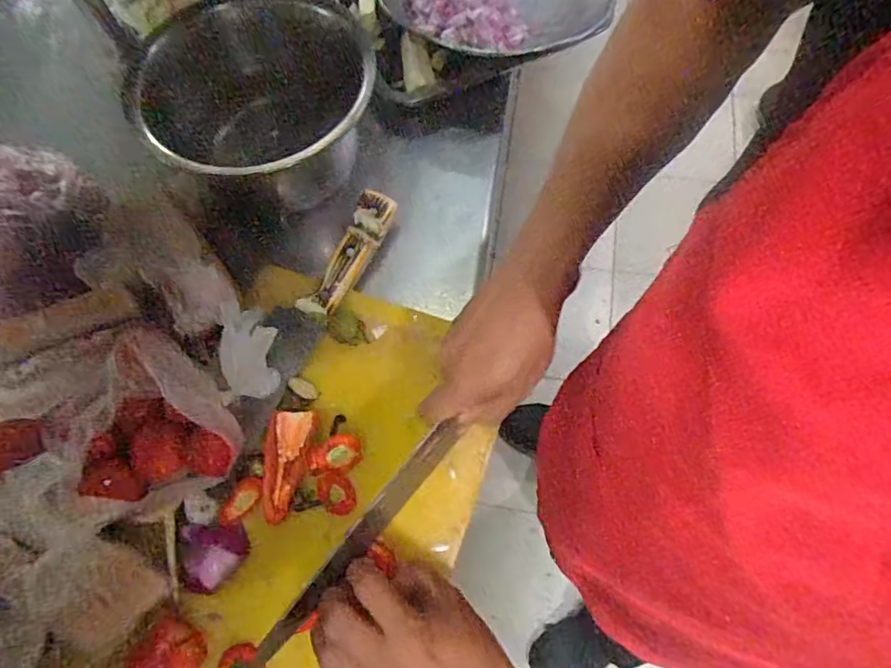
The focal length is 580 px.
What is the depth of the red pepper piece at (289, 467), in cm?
42.4
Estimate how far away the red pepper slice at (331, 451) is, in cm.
42.7
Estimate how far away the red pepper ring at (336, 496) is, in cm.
42.5
